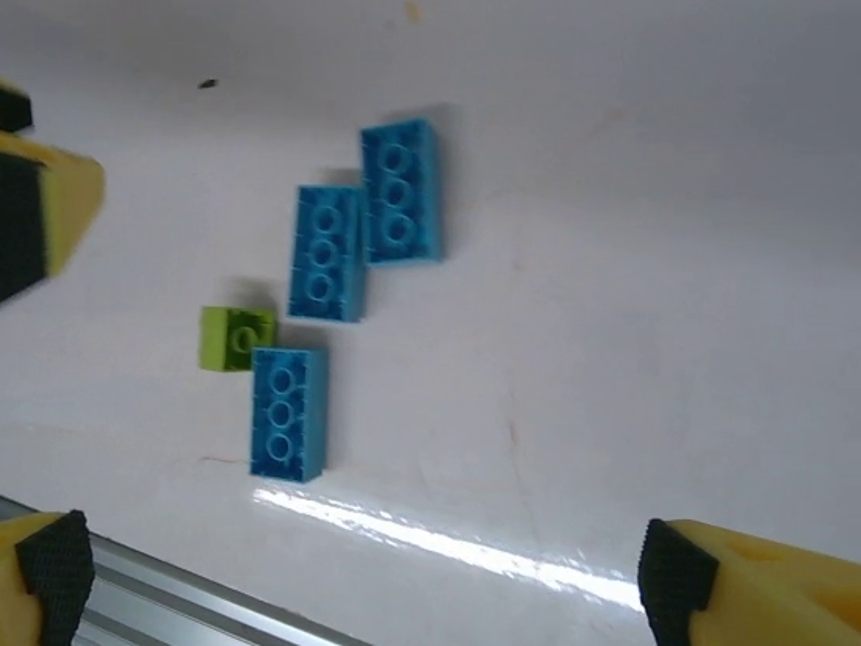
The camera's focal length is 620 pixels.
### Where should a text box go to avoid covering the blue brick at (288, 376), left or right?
right

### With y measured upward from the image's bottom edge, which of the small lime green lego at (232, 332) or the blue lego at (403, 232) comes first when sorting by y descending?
the blue lego

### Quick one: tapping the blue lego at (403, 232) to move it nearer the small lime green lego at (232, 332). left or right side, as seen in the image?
right

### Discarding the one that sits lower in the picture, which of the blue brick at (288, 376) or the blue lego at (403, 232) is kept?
the blue lego

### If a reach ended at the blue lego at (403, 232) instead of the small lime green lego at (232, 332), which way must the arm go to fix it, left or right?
left

